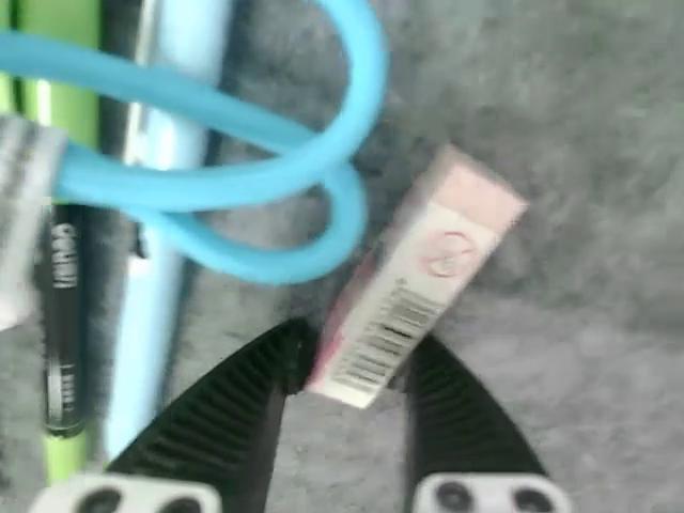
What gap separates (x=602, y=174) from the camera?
0.305 ft

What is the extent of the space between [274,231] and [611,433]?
0.104 m

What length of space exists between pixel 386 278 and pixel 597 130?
4.7 cm

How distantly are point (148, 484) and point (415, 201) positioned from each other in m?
0.064

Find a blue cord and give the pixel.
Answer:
[267,182]

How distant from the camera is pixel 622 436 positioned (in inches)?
5.08

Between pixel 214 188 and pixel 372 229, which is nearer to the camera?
pixel 214 188

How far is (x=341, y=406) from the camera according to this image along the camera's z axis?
127mm

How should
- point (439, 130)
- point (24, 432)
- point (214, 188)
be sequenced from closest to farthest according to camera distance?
point (214, 188), point (439, 130), point (24, 432)

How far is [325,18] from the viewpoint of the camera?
8.1 cm

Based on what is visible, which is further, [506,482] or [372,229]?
[372,229]

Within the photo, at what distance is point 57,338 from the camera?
0.346 ft

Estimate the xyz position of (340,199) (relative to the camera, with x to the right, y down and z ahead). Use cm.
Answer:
(-0.2, -1.0, 8.1)

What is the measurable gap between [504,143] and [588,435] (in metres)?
0.086

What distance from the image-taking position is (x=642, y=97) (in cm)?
8.6

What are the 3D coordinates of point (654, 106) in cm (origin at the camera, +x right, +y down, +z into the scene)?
(5.4, -2.7, 8.6)

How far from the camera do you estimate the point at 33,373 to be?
0.406 ft

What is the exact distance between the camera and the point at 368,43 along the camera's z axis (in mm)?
71
